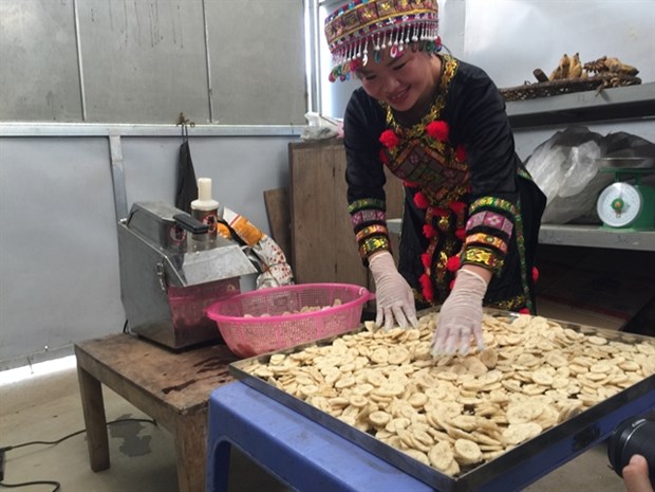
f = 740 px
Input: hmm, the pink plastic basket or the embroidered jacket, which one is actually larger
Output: the embroidered jacket
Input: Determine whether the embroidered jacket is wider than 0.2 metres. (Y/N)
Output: Y
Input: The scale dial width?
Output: ~0.15 metres
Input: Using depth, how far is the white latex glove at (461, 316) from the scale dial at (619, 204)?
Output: ~1.00 metres
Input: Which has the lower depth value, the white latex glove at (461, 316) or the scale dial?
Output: the white latex glove
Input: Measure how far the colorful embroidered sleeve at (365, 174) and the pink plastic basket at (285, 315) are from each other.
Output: ~0.47 metres
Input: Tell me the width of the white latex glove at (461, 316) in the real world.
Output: ~0.10 metres
